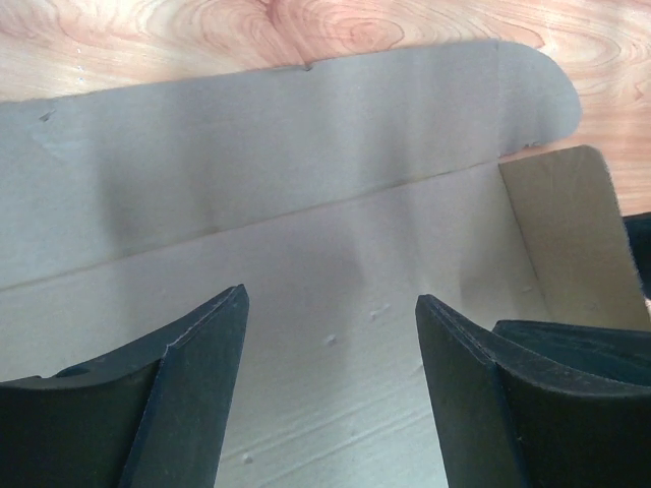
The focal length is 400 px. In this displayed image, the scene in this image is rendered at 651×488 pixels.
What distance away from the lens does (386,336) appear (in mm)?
203

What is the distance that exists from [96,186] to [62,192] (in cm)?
1.1

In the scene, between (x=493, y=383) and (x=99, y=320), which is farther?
(x=99, y=320)

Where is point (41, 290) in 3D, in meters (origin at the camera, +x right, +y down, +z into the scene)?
(-0.106, 0.016, 0.144)

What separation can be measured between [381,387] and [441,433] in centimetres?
9.7

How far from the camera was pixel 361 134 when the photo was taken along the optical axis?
0.18 m

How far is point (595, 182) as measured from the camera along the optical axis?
0.16 metres

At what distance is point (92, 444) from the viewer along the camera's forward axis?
0.06 m

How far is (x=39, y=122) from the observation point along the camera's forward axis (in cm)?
13.6

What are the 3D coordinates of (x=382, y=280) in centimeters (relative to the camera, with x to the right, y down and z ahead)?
(2.5, 1.6, 19.8)

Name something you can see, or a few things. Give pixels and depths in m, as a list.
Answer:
- flat lid panel [255,142]: 0.165 m

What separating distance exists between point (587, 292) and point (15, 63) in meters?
0.25

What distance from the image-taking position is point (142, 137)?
5.86 inches

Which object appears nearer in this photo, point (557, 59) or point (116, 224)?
point (116, 224)

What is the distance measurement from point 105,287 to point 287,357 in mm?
82

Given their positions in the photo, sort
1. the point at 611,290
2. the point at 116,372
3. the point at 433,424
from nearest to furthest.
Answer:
the point at 116,372 → the point at 611,290 → the point at 433,424

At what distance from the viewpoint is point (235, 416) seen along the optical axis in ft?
0.59

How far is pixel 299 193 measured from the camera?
17.5 centimetres
